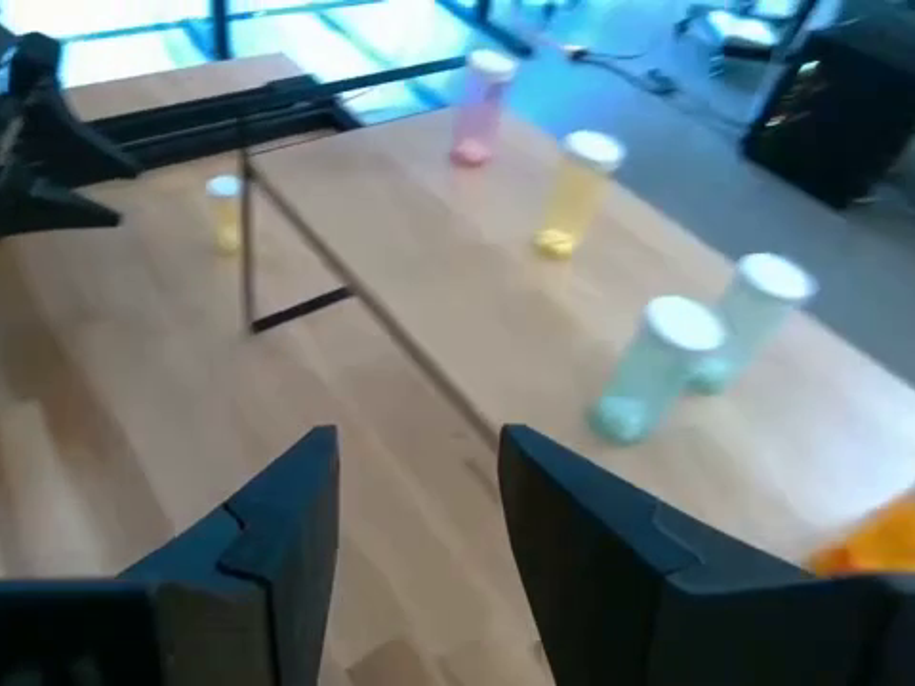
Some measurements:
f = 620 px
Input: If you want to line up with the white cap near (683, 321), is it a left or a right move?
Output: right
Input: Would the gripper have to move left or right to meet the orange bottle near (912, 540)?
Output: right
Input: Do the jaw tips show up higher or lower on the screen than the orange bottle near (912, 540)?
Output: higher
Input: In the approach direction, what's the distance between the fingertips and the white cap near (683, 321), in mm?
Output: ~108mm
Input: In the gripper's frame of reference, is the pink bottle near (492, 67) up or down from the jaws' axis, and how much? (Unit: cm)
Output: up 7.9cm
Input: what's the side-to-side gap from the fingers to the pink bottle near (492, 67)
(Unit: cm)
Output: right 5.6cm
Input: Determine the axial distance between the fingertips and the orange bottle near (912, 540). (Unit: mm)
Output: ~59mm
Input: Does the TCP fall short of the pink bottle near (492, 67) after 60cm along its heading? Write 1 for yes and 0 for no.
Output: 0
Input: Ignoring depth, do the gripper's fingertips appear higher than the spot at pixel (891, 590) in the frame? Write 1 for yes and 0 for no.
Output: 1
